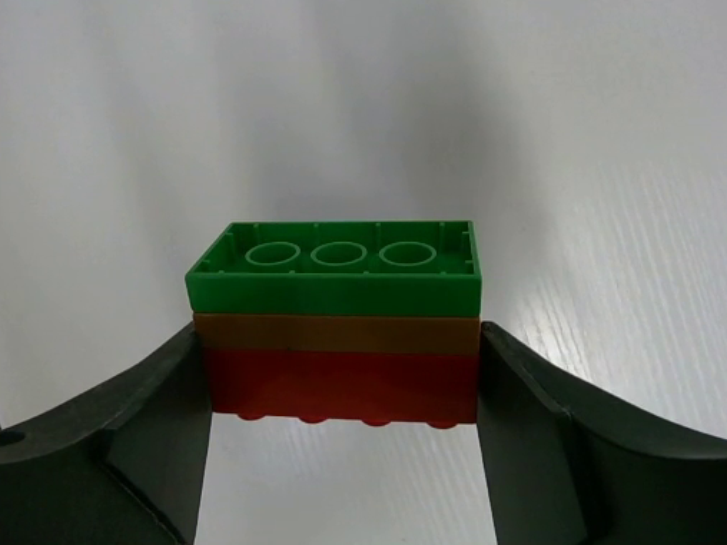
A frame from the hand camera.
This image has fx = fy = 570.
- which farther point (138, 49) vs point (467, 358): Point (138, 49).
- camera range to point (183, 7): 25.9 centimeters.
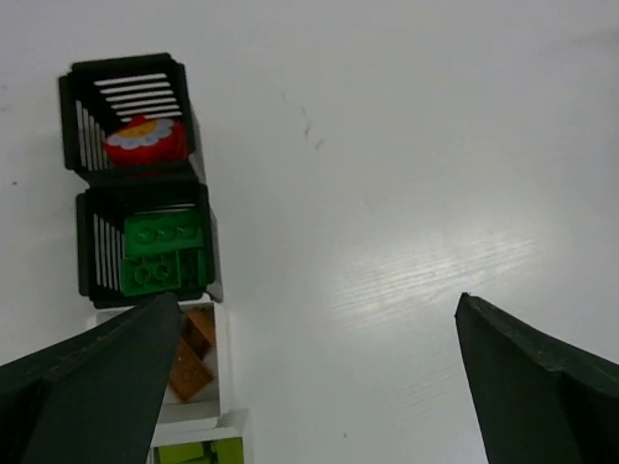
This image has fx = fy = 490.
- which farther point (88, 426) vs point (373, 133): Point (373, 133).
- camera range to point (550, 452): 8.3 centimeters.
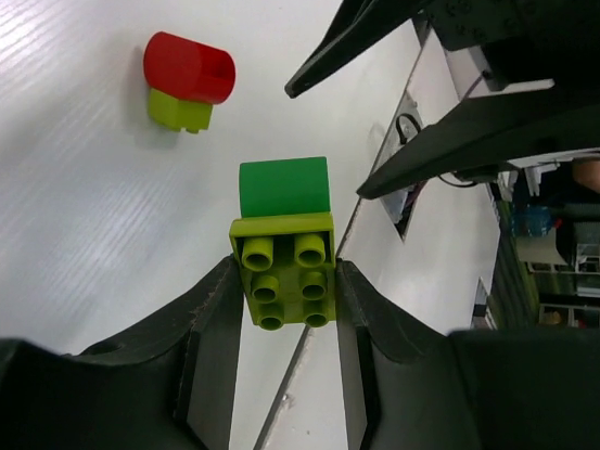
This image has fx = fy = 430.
- which farther point (257, 197) vs point (356, 164): Point (356, 164).
- camera range to point (238, 139): 37.5 centimeters.
